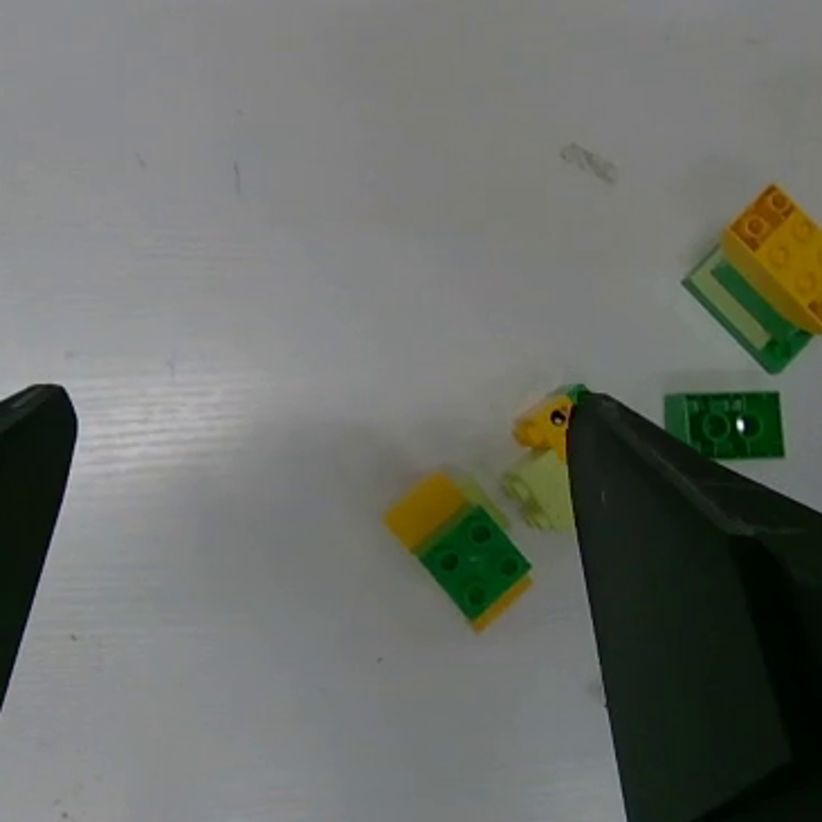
Q: Wedging a spacer between the dark green brick at pixel (468, 555) and the orange-yellow brick at pixel (778, 248), should it be placed just left or right of the dark green brick at pixel (468, 555) in the image?
A: Right
Q: If someone behind the camera can't find the dark green brick at pixel (468, 555), should I say check to the right or left of the orange-yellow brick at pixel (778, 248)?
A: Left
Q: Looking from the bottom of the picture upward, is the orange-yellow brick at pixel (778, 248) seen earlier than the dark green brick at pixel (468, 555)?
A: No
